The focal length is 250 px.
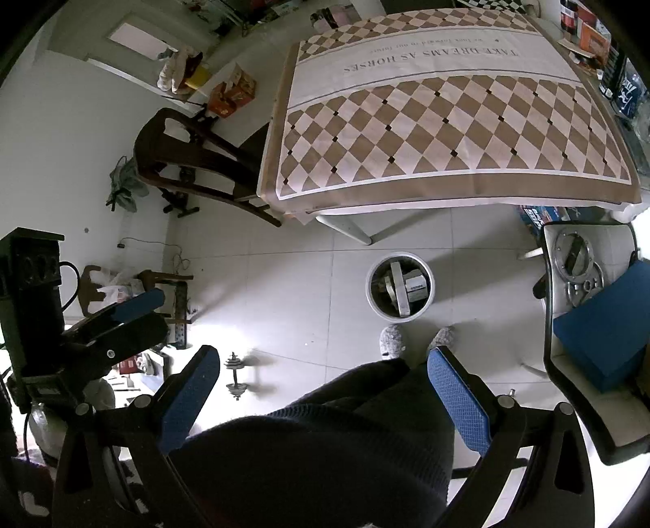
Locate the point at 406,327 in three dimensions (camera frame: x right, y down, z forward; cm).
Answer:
(36.3, 22.9, 104.3)

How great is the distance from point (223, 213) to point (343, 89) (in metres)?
1.471

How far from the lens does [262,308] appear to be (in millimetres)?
1432

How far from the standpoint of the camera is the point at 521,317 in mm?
805

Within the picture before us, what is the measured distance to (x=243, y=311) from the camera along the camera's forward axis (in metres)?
1.501

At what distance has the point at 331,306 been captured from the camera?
122.9 centimetres

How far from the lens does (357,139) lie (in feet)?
1.461

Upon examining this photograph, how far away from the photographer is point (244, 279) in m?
1.528

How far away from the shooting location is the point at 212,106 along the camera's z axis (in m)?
1.754

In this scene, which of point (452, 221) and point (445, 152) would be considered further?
point (452, 221)

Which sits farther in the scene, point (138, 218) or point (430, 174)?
point (138, 218)

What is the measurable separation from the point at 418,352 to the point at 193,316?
1.622 meters

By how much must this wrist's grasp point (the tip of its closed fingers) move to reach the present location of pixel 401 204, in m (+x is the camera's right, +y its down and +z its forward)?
(0.154, -0.178, 0.336)

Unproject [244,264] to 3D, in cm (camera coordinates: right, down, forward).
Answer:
(-49.9, -7.0, 154.2)

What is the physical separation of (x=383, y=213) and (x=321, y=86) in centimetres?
72.5

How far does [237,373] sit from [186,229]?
1312 millimetres

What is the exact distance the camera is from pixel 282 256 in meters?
1.403

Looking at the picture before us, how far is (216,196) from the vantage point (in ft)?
3.247

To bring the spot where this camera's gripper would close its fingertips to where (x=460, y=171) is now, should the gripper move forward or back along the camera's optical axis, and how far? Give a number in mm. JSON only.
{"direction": "forward", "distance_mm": 220}

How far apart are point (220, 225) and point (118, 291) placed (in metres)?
0.906

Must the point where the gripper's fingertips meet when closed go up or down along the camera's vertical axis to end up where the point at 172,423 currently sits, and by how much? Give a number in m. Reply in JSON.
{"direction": "down", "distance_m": 0.026}

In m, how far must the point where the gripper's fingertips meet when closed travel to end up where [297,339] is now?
1.215

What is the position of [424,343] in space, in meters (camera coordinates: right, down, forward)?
(0.437, 0.295, 0.996)

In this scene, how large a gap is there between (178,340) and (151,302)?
2012 millimetres

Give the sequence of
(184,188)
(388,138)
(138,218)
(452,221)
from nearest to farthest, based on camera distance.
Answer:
1. (388,138)
2. (184,188)
3. (452,221)
4. (138,218)

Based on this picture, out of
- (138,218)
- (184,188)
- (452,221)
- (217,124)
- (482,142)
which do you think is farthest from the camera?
(217,124)

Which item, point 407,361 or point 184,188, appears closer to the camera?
point 184,188
